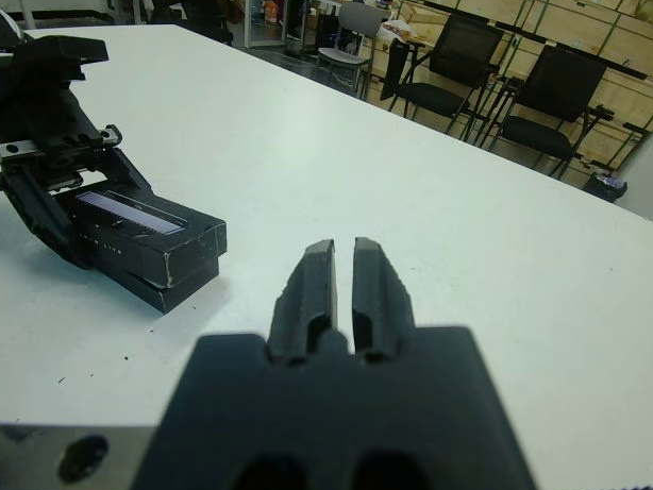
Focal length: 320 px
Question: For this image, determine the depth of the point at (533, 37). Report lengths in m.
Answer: 2.167 m

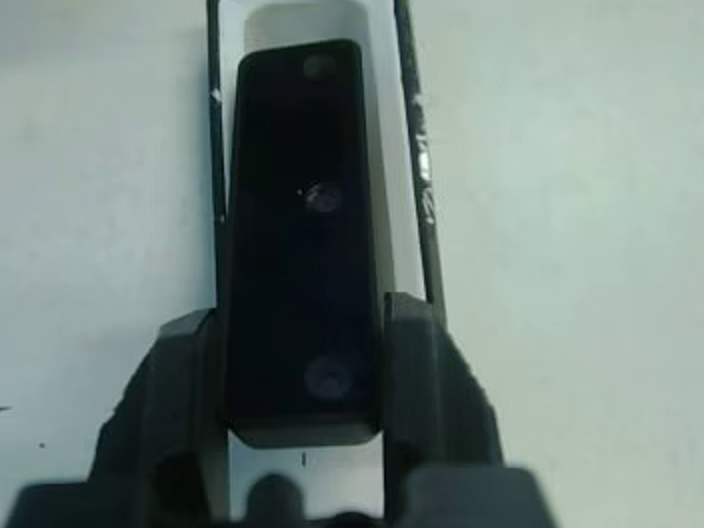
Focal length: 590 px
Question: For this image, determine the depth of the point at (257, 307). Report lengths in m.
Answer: 0.111 m

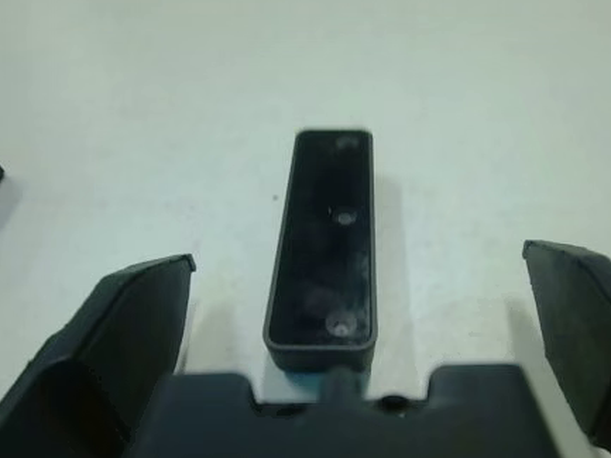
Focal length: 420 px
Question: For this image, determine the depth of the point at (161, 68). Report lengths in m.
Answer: 0.225 m

